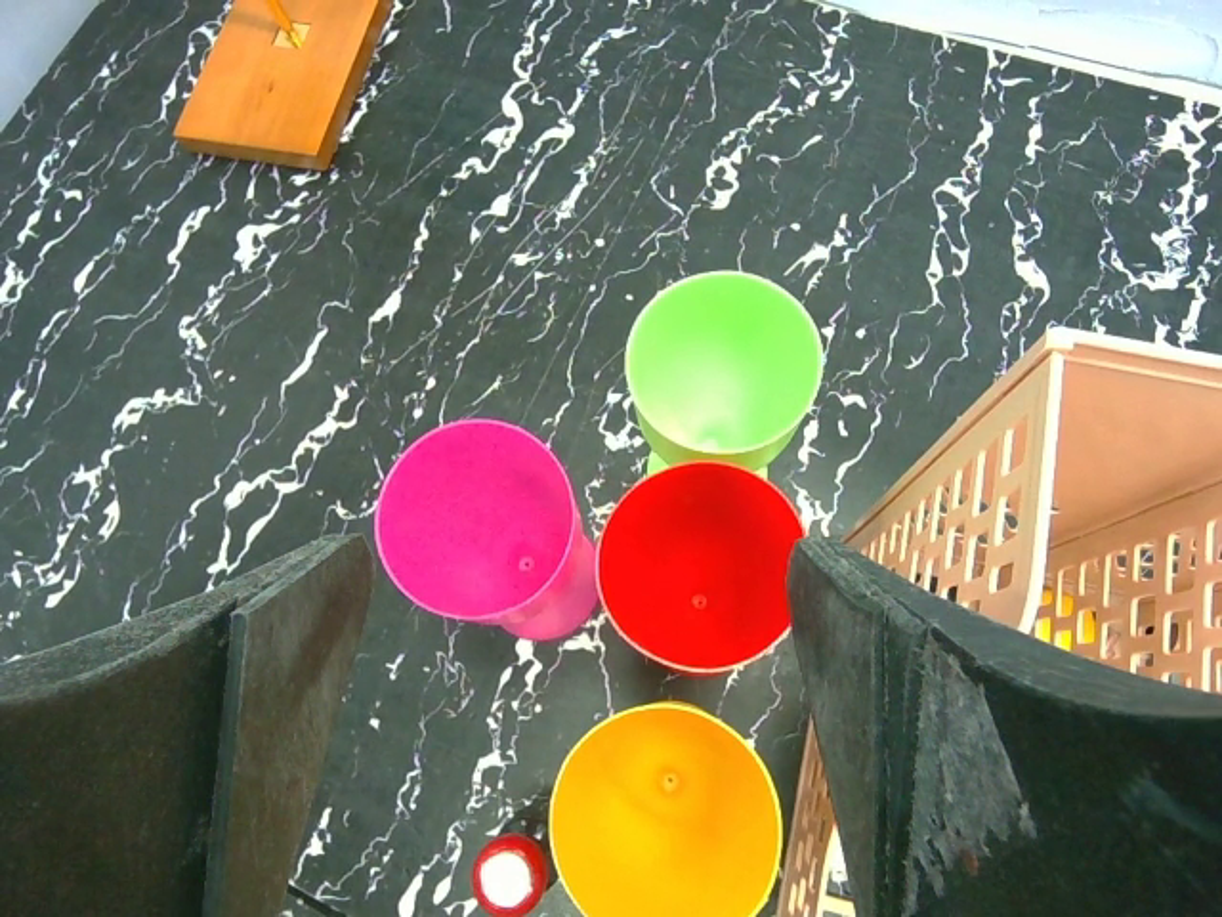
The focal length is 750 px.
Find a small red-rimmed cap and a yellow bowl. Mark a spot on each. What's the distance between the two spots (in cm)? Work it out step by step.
Small red-rimmed cap: pixel (510, 868), depth ≈ 34.5 cm
Yellow bowl: pixel (663, 801), depth ≈ 36.7 cm
Offset across the image ≈ 7.5 cm
Depth offset = 36.7 - 34.5 = 2.2 cm
Straight-line distance = √(offset across the image² + depth offset²) = √(7.5² + 2.2²) = 7.8 cm
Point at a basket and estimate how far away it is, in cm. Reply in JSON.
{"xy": [1028, 505], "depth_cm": 18.8}
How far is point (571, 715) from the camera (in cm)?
43.5
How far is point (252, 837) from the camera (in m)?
0.10
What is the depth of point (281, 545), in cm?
48.0
